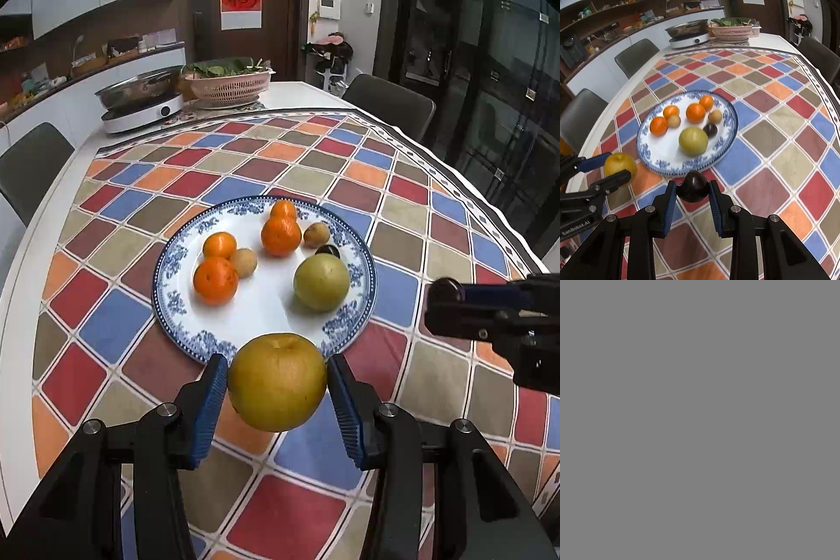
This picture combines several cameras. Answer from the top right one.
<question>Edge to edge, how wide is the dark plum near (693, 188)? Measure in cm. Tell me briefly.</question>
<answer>Probably around 2.4 cm.</answer>
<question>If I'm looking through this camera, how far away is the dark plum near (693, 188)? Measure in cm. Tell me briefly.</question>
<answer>I'd estimate 10.3 cm.</answer>
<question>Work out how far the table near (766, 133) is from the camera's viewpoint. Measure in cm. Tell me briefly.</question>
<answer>Somewhere near 21.9 cm.</answer>
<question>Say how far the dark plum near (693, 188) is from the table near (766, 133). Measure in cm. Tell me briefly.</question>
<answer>They're about 18.9 cm apart.</answer>
